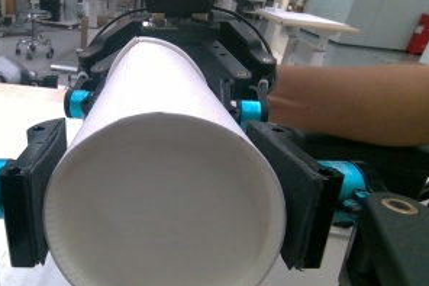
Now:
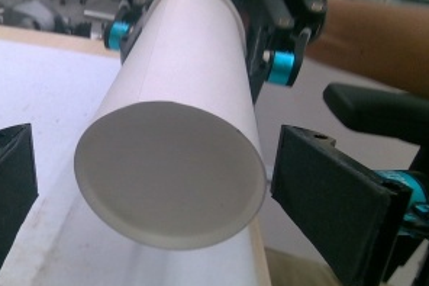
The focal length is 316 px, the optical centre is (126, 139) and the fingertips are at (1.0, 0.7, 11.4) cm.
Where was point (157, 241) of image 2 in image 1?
[107, 254]
